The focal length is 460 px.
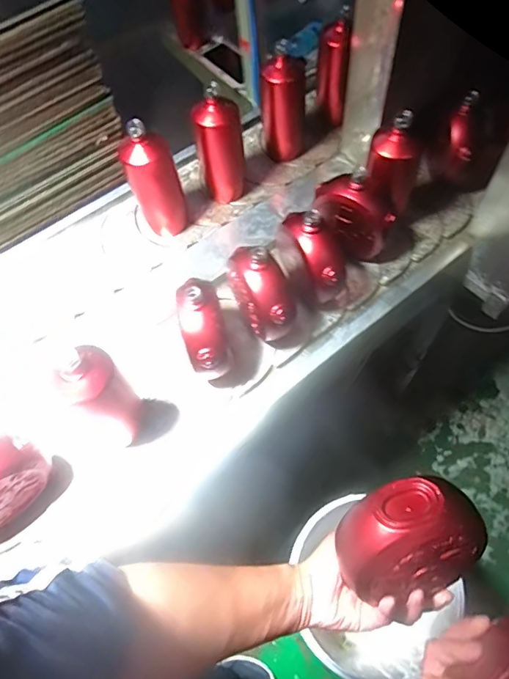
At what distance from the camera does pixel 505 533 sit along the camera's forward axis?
3.906 feet

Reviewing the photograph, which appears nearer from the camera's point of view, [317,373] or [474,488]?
[317,373]

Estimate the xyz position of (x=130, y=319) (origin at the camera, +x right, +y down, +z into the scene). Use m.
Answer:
(-0.208, -0.034, 0.767)

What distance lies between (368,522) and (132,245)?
62.5 centimetres

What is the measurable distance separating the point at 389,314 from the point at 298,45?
3.196ft

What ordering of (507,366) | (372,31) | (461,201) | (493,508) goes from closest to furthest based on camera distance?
1. (372,31)
2. (461,201)
3. (493,508)
4. (507,366)

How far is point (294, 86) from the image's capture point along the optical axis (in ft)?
2.670

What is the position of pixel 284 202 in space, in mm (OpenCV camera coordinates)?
(55, -253, 847)

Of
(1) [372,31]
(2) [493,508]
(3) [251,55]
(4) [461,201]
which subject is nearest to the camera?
(1) [372,31]

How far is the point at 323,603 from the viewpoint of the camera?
0.452 meters

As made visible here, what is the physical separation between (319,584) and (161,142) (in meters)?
0.647

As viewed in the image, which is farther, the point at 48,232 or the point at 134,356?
the point at 48,232

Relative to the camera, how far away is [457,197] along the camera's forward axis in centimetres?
83.7

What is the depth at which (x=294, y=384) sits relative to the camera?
2.265 feet

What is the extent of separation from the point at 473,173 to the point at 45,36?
1222 millimetres

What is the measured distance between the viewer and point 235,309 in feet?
2.485

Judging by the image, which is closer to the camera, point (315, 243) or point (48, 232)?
point (315, 243)

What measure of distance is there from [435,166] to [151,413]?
0.678 m

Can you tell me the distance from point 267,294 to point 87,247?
39.4cm

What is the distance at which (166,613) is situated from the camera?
0.363 metres

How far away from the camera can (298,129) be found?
892 mm

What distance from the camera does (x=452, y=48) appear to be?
0.820m

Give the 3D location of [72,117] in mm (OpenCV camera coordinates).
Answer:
(-603, -737, 1523)
